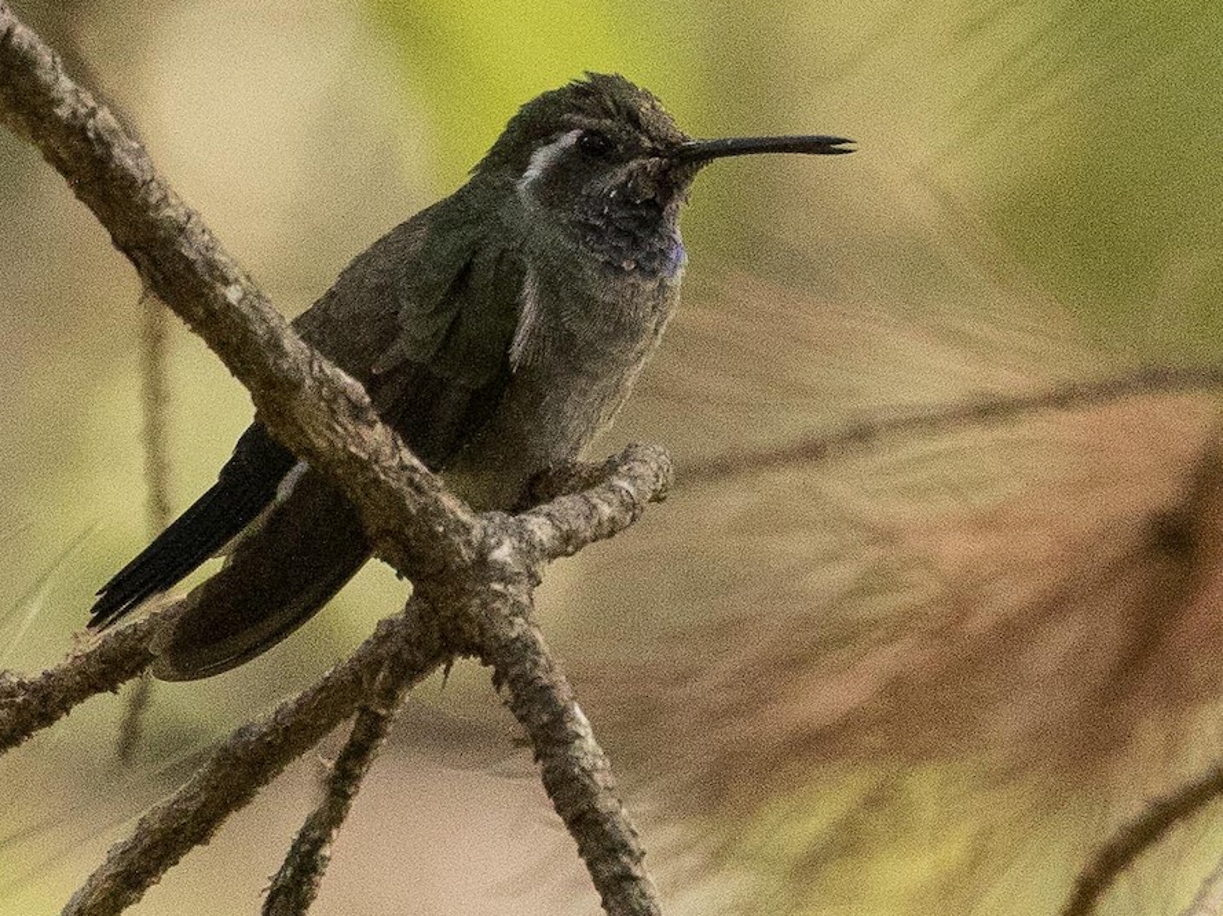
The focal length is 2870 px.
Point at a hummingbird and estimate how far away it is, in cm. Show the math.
Position in the image: (458, 358)
Edge pixels: (156, 660), (684, 132)
Span in the image = sqrt((684 - 156)^2 + (660 - 132)^2) = 747 px
True span: about 9.5 cm
Depth = focal length * true span / span in the image = 2870 * 9.5 / 747 = 36.5 cm
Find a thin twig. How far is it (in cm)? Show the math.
Position in the image: (152, 484)
Edge pixels: (125, 765), (158, 300)
Span in the image = sqrt((158 - 125)^2 + (765 - 300)^2) = 466 px
True span: about 5.8 cm
Depth = focal length * true span / span in the image = 2870 * 5.8 / 466 = 35.7 cm
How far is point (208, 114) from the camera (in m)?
0.426
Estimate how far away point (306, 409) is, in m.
0.250
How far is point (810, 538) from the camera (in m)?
0.329
